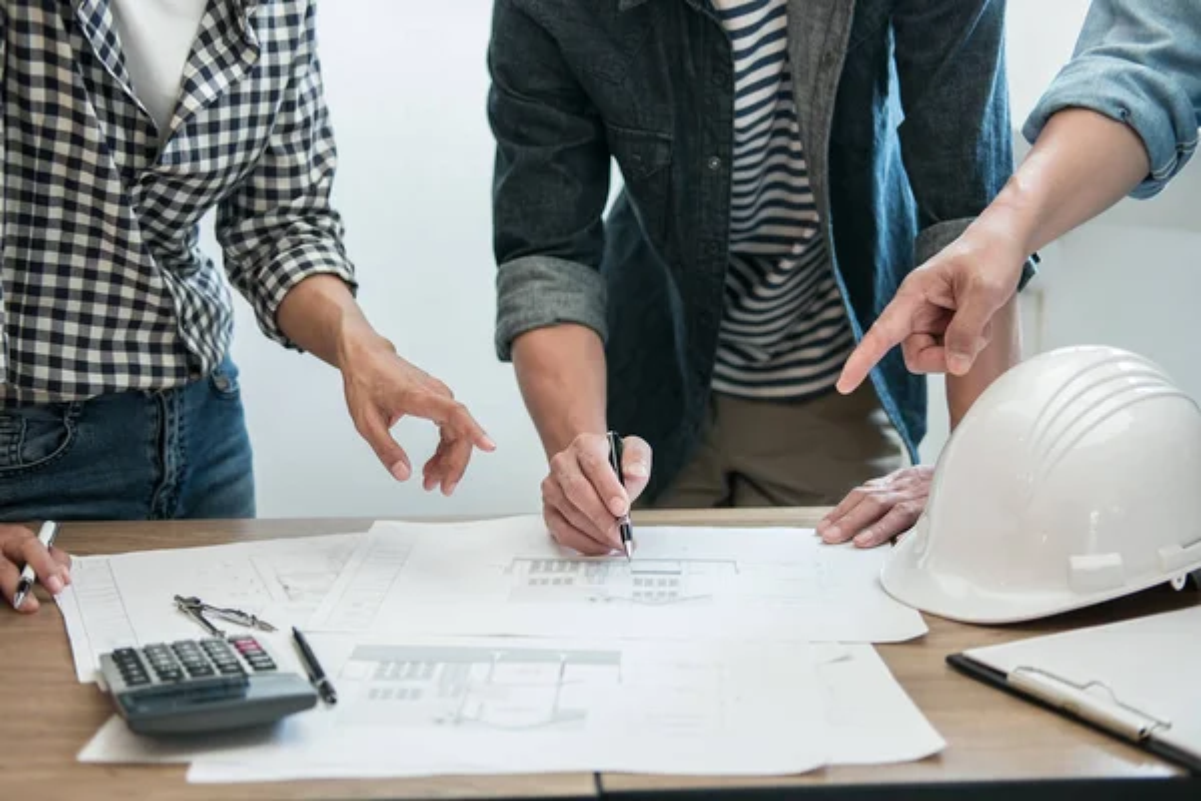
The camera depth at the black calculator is 137 centimetres.
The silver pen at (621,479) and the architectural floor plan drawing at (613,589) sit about 12 centimetres from each other.
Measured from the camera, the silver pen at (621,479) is 171 centimetres away.
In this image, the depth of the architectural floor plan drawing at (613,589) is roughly 161 centimetres.
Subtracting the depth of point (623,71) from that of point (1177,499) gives -37 centimetres.
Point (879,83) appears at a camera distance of 191 centimetres.
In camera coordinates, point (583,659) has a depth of 147 centimetres.
